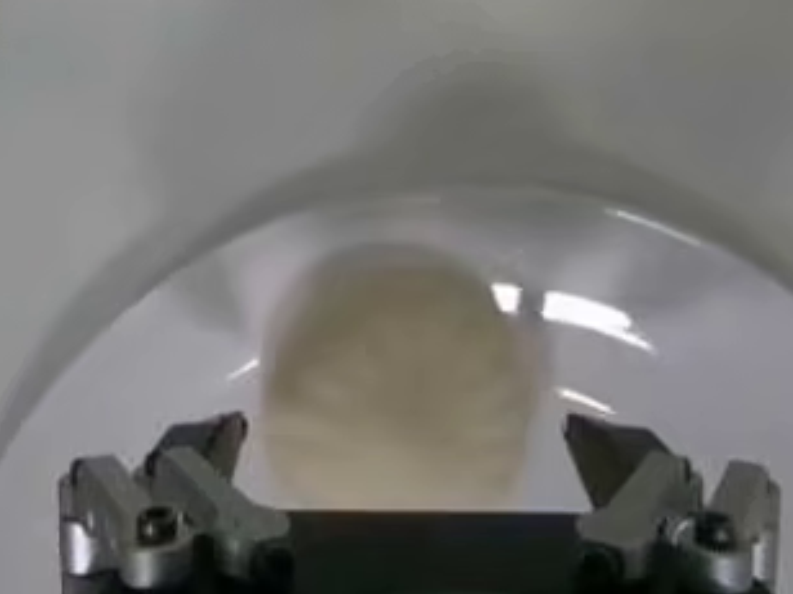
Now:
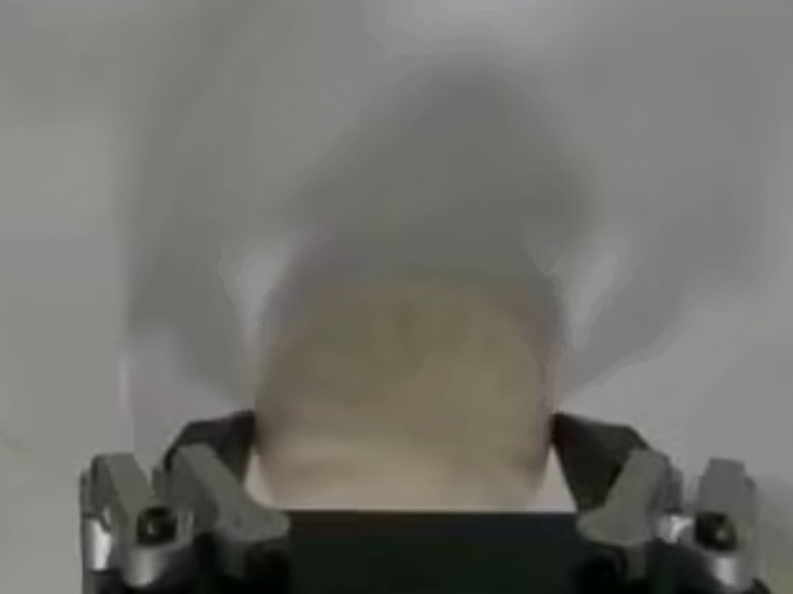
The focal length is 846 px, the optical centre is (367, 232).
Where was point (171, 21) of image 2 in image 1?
[10, 334]
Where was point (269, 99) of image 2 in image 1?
[84, 422]
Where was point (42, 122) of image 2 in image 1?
out of view
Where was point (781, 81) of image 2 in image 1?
[553, 410]
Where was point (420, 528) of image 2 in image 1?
on the gripper
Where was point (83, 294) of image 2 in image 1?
out of view
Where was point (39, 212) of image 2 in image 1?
out of view
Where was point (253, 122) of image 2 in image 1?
[69, 442]
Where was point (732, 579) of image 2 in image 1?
on the gripper
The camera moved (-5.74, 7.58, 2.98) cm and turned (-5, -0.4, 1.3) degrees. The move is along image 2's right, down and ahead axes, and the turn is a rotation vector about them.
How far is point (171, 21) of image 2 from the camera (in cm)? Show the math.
In image 1: (10, 334)
Lens distortion: small
Corrected for the turn = (10, 334) rotated by (5, 0.4, -1.3) degrees = (21, 267)
Shift in y = 267 − 21 = 246 px
Pixels from centre = 267 − 232 = 35 px
Depth = (focal length × move down − pixels from centre × move ahead) ÷ shift = (846 × 7.58 − 35 × 2.98) ÷ 246 = (6412.68 − 104.3) ÷ 246 = 6308.38 ÷ 246 = 25.6 cm
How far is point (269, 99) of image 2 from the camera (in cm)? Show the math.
In image 1: (84, 422)
Lens distortion: small
Corrected for the turn = (84, 422) rotated by (5, 0.4, -1.3) degrees = (98, 352)
Shift in y = 352 − 99 = 253 px
Pixels from centre = 352 − 232 = 120 px
Depth = (focal length × move down − pixels from centre × move ahead) ÷ shift = (846 × 7.58 − 120 × 2.98) ÷ 253 = (6412.68 − 357.6) ÷ 253 = 6055.08 ÷ 253 = 23.9 cm
